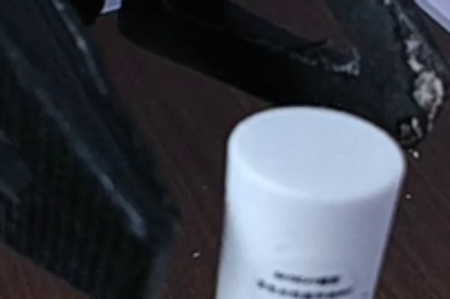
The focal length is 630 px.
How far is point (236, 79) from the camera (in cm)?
11.3
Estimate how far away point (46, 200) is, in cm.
5.3
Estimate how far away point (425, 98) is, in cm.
8.5
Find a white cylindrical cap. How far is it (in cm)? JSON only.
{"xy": [316, 173], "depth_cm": 5.1}
